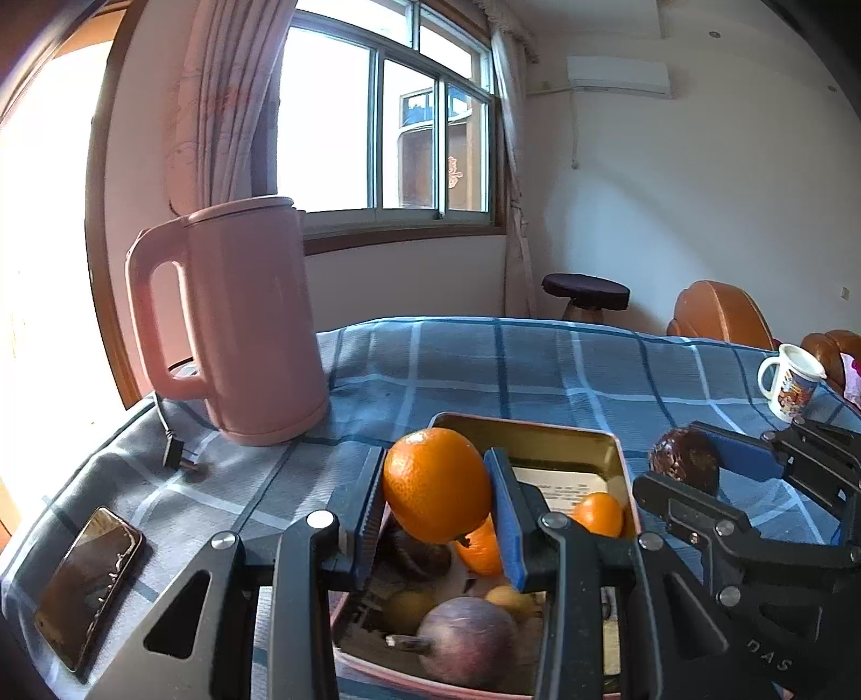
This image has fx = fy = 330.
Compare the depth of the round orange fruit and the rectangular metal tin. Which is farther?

rectangular metal tin

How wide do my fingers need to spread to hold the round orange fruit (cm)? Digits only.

3.3

